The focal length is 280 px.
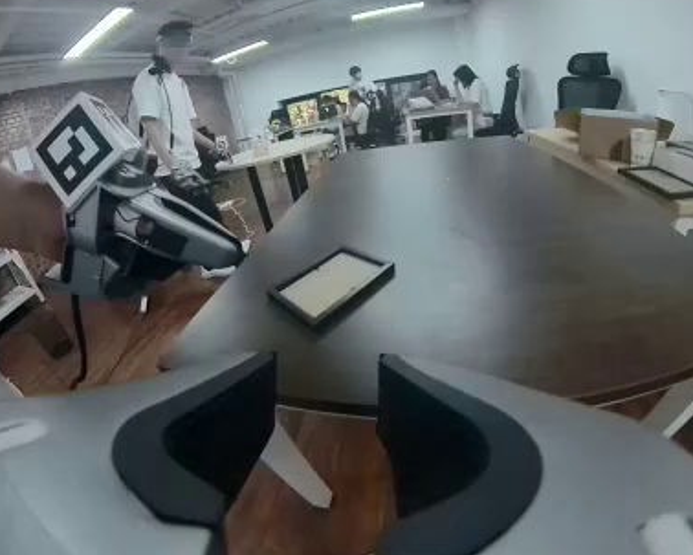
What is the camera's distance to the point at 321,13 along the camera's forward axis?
128.12 inches

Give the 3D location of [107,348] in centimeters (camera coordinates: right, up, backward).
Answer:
(-139.8, -47.8, -133.2)

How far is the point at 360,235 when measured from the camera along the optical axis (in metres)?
0.469

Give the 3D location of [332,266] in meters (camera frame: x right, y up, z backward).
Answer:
(-0.019, 0.015, -0.395)

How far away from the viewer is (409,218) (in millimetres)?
492

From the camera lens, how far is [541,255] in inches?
13.90

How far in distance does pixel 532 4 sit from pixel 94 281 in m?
3.421

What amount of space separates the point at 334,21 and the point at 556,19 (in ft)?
11.898

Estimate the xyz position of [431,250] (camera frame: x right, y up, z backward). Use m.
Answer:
(0.126, 0.039, -0.400)

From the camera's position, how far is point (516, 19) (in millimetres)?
1895

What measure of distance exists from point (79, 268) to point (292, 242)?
1.100ft

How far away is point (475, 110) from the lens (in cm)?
251.0

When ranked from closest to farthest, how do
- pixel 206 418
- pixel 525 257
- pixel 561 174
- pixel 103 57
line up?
pixel 206 418 < pixel 525 257 < pixel 561 174 < pixel 103 57

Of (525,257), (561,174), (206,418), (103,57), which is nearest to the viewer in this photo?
(206,418)

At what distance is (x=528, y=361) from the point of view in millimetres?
237

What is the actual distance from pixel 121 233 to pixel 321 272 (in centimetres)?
25.3

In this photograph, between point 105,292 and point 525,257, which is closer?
point 105,292

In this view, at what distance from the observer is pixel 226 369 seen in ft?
0.271

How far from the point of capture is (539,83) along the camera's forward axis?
2.001 m

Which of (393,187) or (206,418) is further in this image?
(393,187)

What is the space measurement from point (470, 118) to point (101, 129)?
320.8 cm

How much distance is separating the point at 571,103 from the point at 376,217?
200.2 centimetres
